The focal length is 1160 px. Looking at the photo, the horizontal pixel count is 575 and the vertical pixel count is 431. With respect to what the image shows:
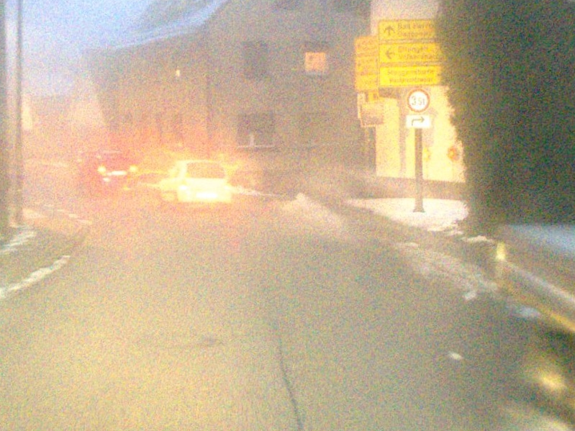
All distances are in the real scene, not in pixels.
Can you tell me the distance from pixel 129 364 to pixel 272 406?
1485mm

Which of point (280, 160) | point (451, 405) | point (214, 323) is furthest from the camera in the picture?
point (280, 160)

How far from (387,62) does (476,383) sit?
68.0 feet

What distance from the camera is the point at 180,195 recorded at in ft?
106

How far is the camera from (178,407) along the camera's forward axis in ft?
23.8

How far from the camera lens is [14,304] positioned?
37.8ft

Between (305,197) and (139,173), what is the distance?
12060 mm

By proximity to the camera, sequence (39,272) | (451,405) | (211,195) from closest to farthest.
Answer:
(451,405) < (39,272) < (211,195)

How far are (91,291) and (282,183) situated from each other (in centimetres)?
3821

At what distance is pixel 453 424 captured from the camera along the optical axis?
279 inches

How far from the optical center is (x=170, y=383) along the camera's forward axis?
791 centimetres

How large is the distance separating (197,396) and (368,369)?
5.75 ft

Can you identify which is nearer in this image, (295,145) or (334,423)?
(334,423)

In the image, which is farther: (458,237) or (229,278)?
(458,237)

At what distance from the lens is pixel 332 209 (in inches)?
1187

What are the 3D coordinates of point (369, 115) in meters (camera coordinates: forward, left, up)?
(35.17, -2.45, 2.86)

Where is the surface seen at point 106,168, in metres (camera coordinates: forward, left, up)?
(44.29, 6.94, 1.73)

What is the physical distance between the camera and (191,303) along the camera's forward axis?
12.4 meters

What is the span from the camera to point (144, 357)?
29.1 feet

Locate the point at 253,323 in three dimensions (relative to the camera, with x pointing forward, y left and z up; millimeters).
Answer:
(11153, 330, -979)

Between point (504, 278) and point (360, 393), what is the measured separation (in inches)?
51.0

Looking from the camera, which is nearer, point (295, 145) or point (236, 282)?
point (236, 282)

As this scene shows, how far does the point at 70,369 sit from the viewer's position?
8.32 meters
